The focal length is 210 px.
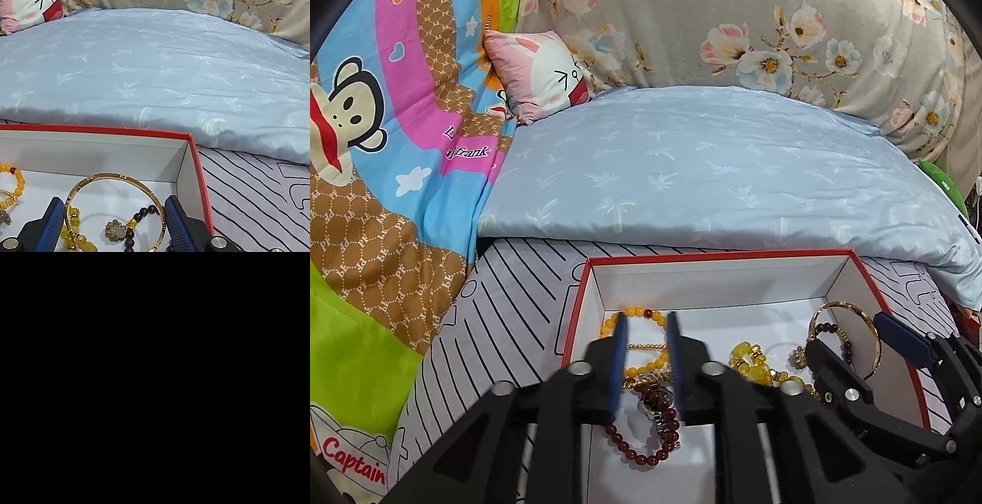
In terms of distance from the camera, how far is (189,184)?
17.3 centimetres

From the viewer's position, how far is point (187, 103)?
0.936ft

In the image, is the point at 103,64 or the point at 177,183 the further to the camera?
the point at 103,64

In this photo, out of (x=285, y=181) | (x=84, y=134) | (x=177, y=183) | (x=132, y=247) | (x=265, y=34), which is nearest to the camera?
(x=132, y=247)

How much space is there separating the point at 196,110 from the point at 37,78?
0.253 m

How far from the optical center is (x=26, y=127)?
173 mm

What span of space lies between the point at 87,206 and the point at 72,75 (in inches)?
8.78

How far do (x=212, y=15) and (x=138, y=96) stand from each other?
81.6 cm

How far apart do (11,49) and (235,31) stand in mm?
792

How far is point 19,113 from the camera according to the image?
0.246 m

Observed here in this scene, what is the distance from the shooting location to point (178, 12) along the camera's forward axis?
0.831 meters

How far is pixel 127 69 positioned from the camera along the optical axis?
0.356 meters

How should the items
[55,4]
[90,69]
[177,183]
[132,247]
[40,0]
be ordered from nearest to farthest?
1. [132,247]
2. [177,183]
3. [90,69]
4. [40,0]
5. [55,4]

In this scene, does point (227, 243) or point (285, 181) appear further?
point (285, 181)

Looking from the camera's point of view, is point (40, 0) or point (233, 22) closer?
point (40, 0)

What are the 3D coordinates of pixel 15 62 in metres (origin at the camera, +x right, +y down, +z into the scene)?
(-0.284, -0.145, 0.367)

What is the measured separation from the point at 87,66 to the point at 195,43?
339 mm

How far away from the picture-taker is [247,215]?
19.2 cm

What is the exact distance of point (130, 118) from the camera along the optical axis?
24.7 centimetres

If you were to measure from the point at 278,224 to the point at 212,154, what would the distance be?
4.66 inches

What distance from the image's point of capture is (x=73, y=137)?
0.589 ft

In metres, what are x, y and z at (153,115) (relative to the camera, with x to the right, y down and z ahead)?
(-0.002, -0.012, 0.252)

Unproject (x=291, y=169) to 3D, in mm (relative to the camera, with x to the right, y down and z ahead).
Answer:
(198, 54, 256)
